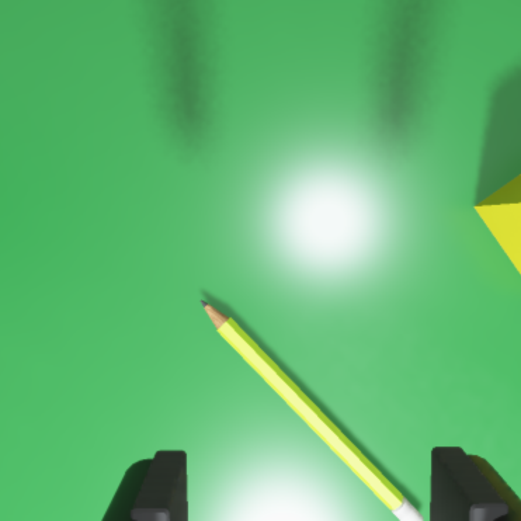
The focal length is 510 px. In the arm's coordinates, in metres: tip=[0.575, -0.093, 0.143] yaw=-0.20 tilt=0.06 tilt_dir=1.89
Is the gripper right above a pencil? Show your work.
Pencil: pixel (312, 416)
Where the gripper would land: (293, 367)
Gap right in the image ≈ 0.007 m
Gap up in the image ≈ -0.017 m
Image right, in the arm's axes = (cos(yaw), sin(yaw)) = (cos(-0.20), sin(-0.20)) = (0.980, -0.199)
Image up, in the arm's axes = (-sin(yaw), cos(yaw)) = (0.199, 0.980)
Move = gap right × image right + gap up × image up = 0.007 × (0.980, -0.199) + (-0.017) × (0.199, 0.980) = (0.003, -0.018) m
Target = tip + move = (0.575, -0.093) + (0.003, -0.018) = (0.578, -0.111) m
Distance to move = √(0.003² + (-0.018)²) = 0.018 m
Lined up (within 0.02 m)? 0.018 < 0.02, so yes
